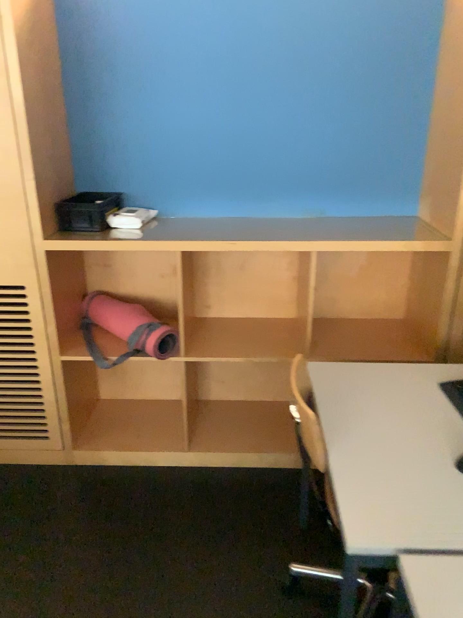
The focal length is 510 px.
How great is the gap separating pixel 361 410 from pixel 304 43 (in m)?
1.52

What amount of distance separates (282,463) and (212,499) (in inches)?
14.4

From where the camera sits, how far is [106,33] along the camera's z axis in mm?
2133

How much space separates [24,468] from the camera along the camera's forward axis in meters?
2.37

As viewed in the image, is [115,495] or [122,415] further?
[122,415]

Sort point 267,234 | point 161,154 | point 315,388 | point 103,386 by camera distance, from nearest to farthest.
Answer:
point 315,388 < point 267,234 < point 161,154 < point 103,386

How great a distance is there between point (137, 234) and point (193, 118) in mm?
583

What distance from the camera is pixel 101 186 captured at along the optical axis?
2.38 metres

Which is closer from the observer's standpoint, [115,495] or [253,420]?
[115,495]

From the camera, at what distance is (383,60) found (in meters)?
2.14

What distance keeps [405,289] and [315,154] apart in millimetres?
793

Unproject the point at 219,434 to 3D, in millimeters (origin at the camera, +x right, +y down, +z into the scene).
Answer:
(-54, 645, 2506)

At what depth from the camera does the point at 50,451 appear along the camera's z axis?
93.7 inches

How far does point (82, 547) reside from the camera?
1.94 meters

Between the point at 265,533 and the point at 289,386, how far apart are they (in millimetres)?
840

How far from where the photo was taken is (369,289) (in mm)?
2520

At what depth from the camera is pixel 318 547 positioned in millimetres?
1932

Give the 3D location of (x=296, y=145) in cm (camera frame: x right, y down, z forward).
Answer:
(29, -70, 228)

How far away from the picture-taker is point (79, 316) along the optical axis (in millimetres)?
2383

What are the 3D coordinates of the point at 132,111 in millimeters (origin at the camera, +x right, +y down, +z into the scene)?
(-429, -836, 2248)

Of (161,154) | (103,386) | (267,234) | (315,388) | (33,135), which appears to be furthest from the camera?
(103,386)

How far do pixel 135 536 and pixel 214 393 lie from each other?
0.90 meters

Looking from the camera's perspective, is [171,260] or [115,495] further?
[171,260]
